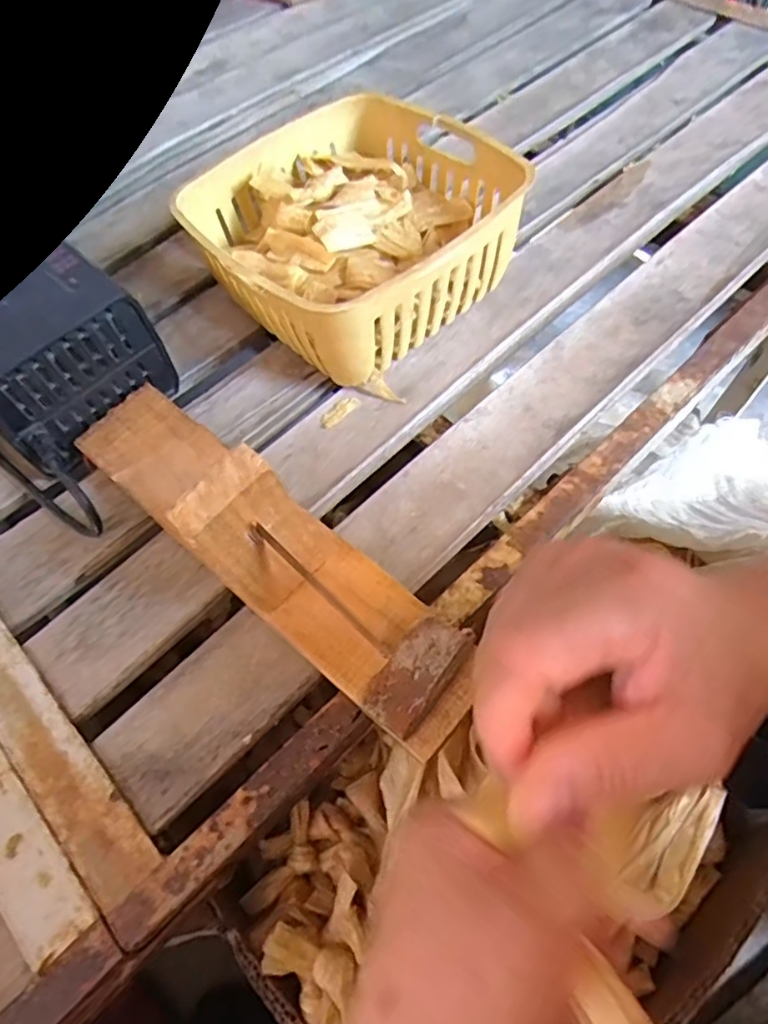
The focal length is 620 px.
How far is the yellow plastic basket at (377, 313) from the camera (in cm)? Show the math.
Opposite edges: (254, 321), (497, 140)
Physical span ≈ 20.4 cm
Apparent span = √((497 - 254)² + (321 - 140)²) = 303 px
Depth = focal length × physical span / apparent span = 620 × 20.4 / 303 = 41.7 cm
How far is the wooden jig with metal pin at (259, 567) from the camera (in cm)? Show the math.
Opposite edges: (109, 411), (464, 715)
Physical span ≈ 23.2 cm
Apparent span = √((464 - 109)² + (715 - 411)²) = 467 px
Depth = focal length × physical span / apparent span = 620 × 23.2 / 467 = 30.8 cm
